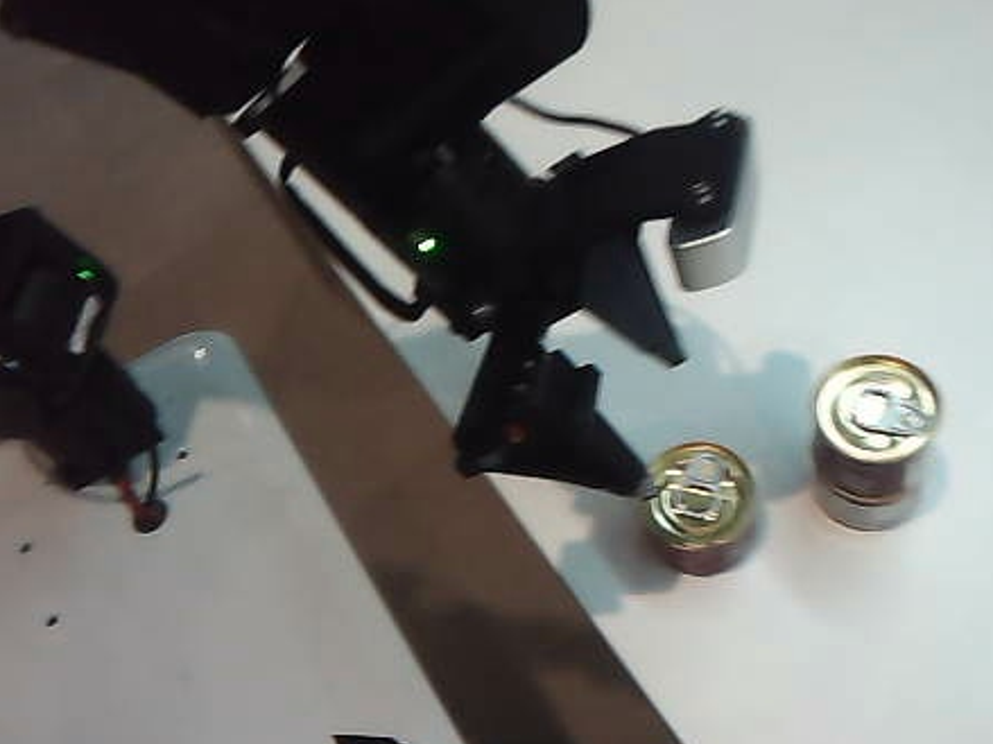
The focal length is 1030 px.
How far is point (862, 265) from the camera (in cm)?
56.5
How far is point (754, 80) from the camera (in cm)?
64.7
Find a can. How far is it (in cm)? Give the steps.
Location: (697, 512)
Edges: (698, 442), (698, 573)
Size in the image = 573 - 442 = 131 px
Actual size ≈ 6.1 cm
Depth = focal length × actual size / size in the image = 1030 × 6.1 / 131 = 48.0 cm
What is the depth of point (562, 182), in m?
0.395
